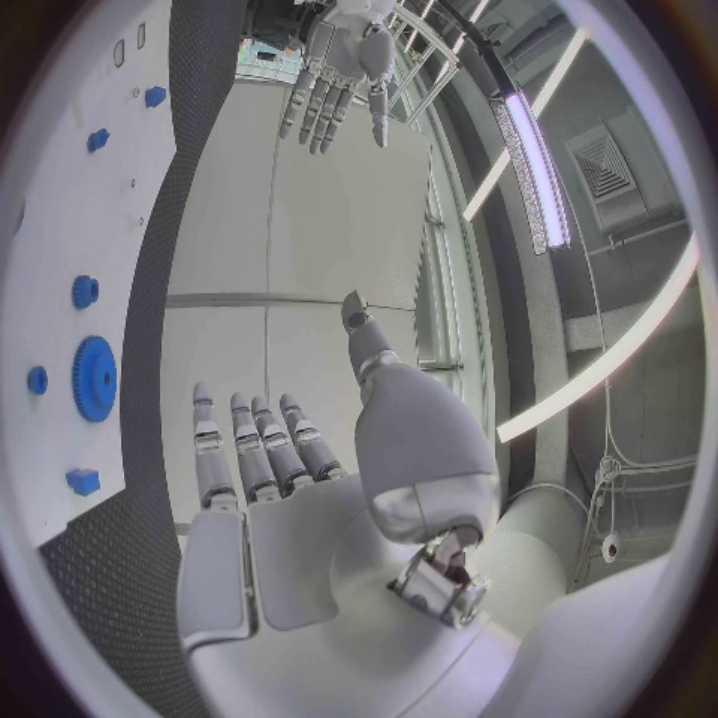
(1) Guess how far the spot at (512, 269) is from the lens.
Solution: Approx. 5.1 ft.
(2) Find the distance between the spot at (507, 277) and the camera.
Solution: Approx. 5.2 ft.
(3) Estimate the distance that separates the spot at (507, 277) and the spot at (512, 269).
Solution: Approx. 0.3 ft.
